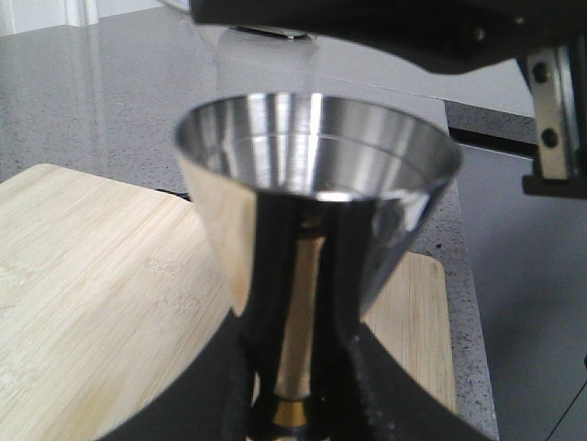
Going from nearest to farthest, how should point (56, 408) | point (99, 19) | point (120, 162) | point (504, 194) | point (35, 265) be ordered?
point (56, 408) → point (35, 265) → point (120, 162) → point (504, 194) → point (99, 19)

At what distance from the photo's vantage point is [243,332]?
81 millimetres

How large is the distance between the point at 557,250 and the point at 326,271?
0.739m

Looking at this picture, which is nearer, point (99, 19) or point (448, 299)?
point (448, 299)

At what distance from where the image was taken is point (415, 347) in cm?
21.1

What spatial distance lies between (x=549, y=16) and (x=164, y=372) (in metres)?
0.175

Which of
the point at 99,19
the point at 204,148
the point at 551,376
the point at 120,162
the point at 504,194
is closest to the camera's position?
the point at 204,148

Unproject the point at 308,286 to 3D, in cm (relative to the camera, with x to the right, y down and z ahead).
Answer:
(0.2, 1.3, 6.9)

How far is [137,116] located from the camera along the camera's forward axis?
0.465 meters

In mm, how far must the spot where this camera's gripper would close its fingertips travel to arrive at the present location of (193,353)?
93

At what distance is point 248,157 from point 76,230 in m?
0.185

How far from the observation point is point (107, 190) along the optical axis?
298mm

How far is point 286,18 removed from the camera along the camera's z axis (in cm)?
9.4

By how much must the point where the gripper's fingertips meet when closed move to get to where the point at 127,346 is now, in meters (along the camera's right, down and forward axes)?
(-0.070, 0.028, 0.076)

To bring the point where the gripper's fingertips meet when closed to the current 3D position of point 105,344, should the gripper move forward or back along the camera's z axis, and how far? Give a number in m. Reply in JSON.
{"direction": "forward", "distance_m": 0.076}

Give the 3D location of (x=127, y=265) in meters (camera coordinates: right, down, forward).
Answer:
(-0.087, 0.033, 0.237)

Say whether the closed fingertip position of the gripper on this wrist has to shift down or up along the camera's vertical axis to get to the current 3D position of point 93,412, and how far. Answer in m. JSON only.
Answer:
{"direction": "down", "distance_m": 0.043}

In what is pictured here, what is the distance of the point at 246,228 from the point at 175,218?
0.736 feet

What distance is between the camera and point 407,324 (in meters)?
0.224

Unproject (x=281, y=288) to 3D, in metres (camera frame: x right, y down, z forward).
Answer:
(-0.002, 0.013, 0.070)

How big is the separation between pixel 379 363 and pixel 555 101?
0.070m

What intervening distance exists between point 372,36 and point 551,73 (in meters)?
0.040

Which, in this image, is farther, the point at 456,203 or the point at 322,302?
the point at 456,203

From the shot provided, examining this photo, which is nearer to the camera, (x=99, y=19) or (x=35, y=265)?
(x=35, y=265)

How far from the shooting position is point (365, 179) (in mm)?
114

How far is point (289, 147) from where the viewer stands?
0.116 meters

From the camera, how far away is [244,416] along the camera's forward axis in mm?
67
